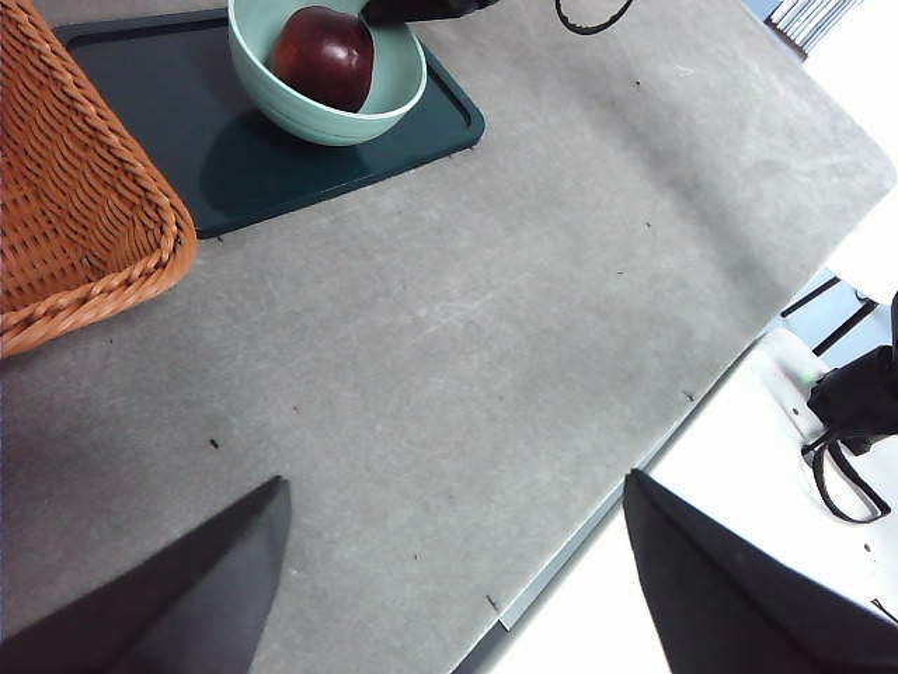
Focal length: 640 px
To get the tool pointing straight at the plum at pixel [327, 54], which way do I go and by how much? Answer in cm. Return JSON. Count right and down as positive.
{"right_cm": -8.0, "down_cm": -9.6}
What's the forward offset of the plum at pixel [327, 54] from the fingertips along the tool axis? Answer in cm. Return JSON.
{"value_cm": 31.1}
